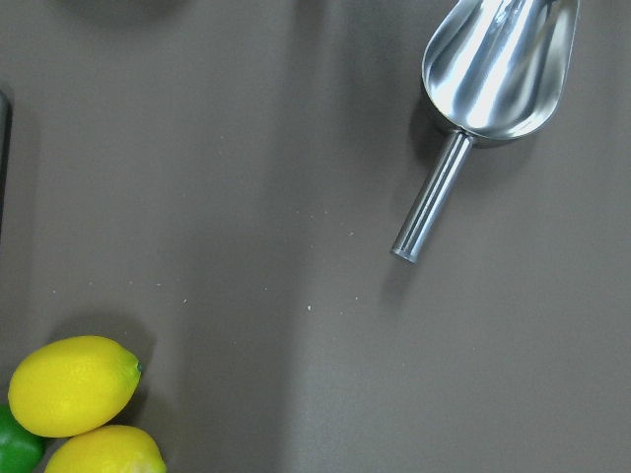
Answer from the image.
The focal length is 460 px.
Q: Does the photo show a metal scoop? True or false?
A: true
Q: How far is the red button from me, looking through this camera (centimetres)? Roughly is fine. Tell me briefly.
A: The camera can't see the red button from here.
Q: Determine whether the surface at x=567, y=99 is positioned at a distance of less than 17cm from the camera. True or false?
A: false
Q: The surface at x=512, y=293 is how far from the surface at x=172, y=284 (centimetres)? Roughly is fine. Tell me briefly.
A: Straight-line distance, the surface at x=172, y=284 to the surface at x=512, y=293: 26cm.
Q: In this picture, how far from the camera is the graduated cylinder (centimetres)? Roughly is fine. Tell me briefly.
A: I don't see any graduated cylinder in this image.
